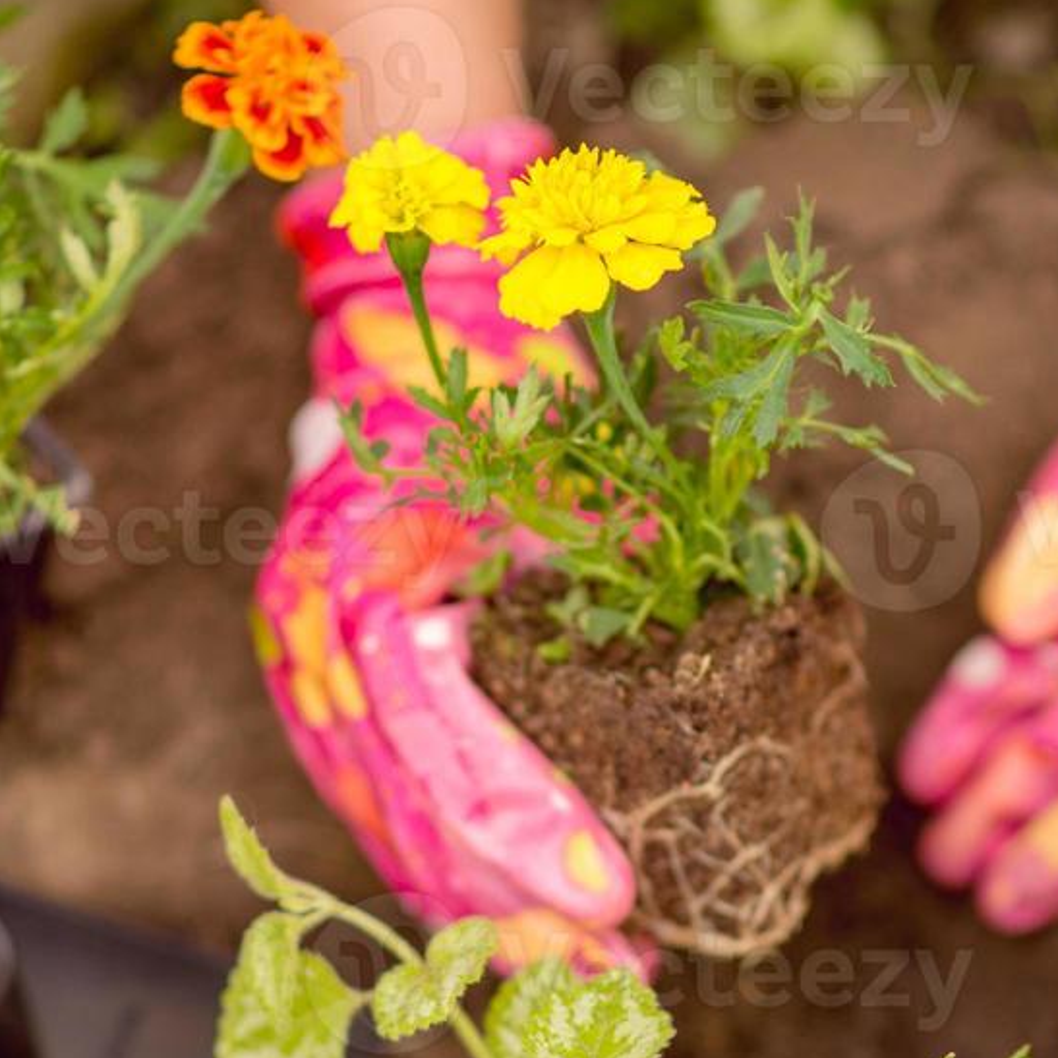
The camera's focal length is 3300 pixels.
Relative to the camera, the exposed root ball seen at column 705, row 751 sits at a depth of 27.8 in.
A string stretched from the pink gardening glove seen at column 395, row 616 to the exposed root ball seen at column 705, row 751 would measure 3.1 in.
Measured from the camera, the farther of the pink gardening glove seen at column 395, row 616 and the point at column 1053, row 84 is the point at column 1053, row 84.
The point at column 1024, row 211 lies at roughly 36.5 in from the camera.
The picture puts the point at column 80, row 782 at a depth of 33.4 in.
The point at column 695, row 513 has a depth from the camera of 27.0 in.
